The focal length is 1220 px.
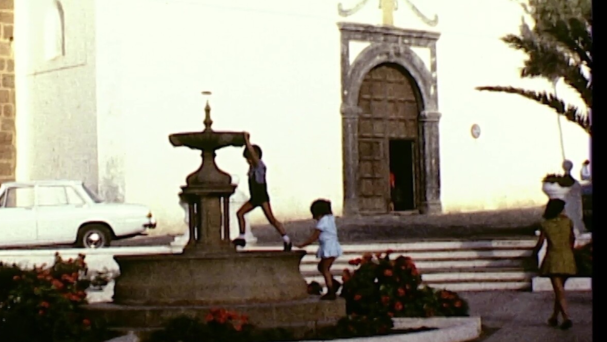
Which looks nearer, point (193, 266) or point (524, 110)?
point (193, 266)

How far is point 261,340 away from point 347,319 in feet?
3.50

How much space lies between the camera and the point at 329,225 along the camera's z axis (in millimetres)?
12040

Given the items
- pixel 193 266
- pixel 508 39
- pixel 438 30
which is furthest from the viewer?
pixel 438 30

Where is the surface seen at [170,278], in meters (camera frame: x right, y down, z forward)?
(-1.14, 0.91, 10.42)

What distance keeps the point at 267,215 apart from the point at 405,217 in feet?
30.2

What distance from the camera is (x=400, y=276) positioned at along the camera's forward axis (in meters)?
11.3

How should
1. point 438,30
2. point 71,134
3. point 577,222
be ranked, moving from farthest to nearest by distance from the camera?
point 438,30
point 71,134
point 577,222

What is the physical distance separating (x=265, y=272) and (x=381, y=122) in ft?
47.7

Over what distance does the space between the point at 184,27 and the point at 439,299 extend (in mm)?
10340

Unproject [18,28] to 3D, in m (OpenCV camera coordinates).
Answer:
(-4.99, -2.49, 21.38)

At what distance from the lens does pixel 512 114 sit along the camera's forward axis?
27209mm

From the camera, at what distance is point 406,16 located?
2492cm

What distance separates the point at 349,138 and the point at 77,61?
5829mm

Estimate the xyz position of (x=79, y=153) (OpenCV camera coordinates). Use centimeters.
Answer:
(-370, -28, 2014)

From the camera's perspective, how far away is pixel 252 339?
9.34 meters

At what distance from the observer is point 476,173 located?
1038 inches

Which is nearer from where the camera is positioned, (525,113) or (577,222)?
(577,222)

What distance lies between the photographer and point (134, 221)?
17635 mm

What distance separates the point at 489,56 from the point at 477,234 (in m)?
8.16

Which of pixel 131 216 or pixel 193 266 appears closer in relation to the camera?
pixel 193 266

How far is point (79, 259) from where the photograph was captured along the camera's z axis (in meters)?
12.0

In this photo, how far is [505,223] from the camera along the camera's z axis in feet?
71.7
